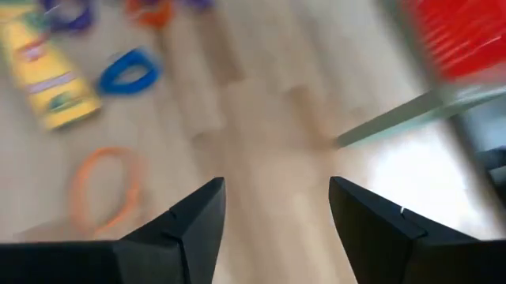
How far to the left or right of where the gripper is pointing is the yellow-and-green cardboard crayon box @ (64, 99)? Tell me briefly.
About 16.9 cm left.
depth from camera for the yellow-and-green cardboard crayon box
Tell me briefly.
It's about 20.5 cm away.
